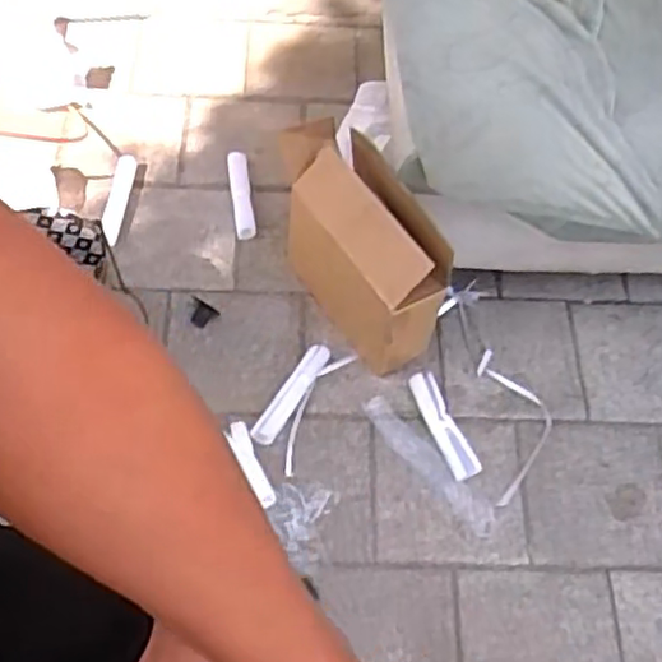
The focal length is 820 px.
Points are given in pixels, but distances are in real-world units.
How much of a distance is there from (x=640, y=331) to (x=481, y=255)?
1.187 feet

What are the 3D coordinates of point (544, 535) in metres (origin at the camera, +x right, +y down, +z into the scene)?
(0.338, 0.324, 1.314)

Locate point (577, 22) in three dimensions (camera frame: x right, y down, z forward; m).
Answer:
(0.408, -0.511, 1.344)

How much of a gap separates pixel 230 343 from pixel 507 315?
51.3 centimetres

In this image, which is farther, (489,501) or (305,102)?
(305,102)

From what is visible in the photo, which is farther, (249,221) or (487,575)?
(249,221)

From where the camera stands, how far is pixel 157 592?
313 millimetres

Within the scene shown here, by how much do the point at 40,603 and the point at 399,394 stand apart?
2.888 ft

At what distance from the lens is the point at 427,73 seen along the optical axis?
120.2cm

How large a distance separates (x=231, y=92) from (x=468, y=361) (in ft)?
2.805

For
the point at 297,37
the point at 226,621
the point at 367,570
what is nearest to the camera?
the point at 226,621

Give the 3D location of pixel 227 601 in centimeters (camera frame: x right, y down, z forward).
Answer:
(-3.9, 10.3, 31.3)

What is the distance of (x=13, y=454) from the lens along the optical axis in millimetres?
279

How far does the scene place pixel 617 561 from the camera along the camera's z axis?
4.264ft

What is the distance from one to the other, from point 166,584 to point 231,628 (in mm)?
31

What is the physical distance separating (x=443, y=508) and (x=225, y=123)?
0.909 meters

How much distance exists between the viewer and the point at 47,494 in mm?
291

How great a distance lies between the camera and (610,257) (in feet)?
4.710

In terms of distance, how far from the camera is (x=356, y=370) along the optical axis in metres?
1.440

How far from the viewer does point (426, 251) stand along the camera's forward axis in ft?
4.091

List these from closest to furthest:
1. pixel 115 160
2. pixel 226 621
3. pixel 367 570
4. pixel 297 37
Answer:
pixel 226 621 < pixel 367 570 < pixel 115 160 < pixel 297 37

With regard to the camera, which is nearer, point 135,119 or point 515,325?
point 515,325

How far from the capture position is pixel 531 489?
4.437 ft
